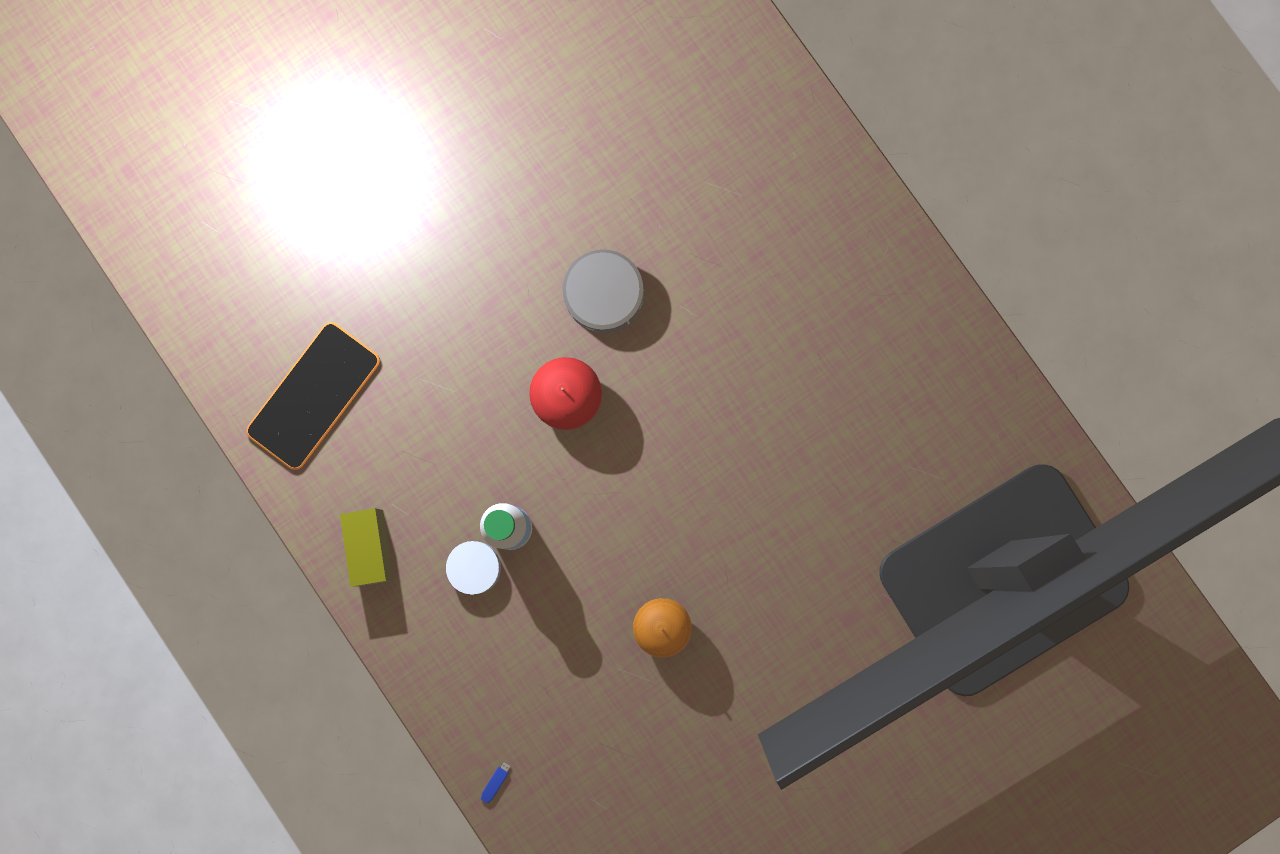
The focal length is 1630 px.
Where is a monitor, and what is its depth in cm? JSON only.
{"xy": [1021, 593], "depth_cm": 146.7}
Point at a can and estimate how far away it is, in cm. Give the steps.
Pixel: (603, 291)
Edge pixels: (603, 250), (603, 332)
Apparent size = 332 − 250 = 82 px
Physical size ≈ 8.7 cm
Depth = focal length × physical size / apparent size = 1630 × 8.7 / 82 = 172.9 cm
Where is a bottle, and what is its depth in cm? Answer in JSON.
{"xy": [506, 526], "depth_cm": 162.2}
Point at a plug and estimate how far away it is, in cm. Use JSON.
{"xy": [495, 783], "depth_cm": 169.7}
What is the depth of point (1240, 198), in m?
2.407
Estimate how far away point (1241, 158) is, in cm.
241.2
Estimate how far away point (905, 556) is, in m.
1.700
